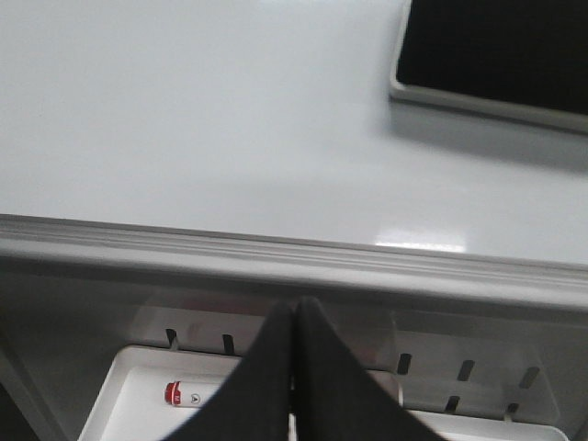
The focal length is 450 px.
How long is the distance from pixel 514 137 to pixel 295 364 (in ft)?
0.54

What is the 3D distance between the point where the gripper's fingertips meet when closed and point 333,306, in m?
0.12

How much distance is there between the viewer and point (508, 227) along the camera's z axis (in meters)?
0.20

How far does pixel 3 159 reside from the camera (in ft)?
0.72

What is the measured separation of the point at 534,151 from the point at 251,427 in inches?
7.52

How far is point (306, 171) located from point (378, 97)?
0.156 ft

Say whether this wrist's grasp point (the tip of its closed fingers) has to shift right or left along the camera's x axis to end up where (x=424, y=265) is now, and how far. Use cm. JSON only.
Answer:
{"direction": "right", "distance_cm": 5.8}

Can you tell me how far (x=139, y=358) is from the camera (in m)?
0.32

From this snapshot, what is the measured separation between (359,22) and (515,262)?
130 millimetres

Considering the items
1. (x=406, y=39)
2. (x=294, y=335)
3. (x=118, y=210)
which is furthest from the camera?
(x=118, y=210)

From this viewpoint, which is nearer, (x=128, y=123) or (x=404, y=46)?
(x=404, y=46)

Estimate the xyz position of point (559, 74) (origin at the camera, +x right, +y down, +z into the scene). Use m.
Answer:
(0.111, -0.058, 0.192)

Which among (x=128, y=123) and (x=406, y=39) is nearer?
(x=406, y=39)

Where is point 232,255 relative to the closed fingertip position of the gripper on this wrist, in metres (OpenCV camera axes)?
(-0.031, -0.011, 0.096)

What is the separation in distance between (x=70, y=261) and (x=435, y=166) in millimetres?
175

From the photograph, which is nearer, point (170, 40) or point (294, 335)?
point (294, 335)

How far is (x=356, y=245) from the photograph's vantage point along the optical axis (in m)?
0.20

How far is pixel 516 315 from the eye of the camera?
218 millimetres

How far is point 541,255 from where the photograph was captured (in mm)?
197

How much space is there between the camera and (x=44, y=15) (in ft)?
0.74

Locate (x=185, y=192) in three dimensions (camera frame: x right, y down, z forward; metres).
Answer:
(-0.053, -0.009, 0.214)

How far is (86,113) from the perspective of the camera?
0.22 metres

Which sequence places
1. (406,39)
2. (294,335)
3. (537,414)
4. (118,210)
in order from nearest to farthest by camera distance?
1. (294,335)
2. (406,39)
3. (118,210)
4. (537,414)

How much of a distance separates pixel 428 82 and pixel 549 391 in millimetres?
220

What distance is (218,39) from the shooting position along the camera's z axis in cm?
21.7

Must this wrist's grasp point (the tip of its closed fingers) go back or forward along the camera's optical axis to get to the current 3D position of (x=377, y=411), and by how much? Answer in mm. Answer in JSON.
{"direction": "back", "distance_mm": 49}

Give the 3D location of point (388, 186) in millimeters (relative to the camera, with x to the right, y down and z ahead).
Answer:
(42, -11, 207)
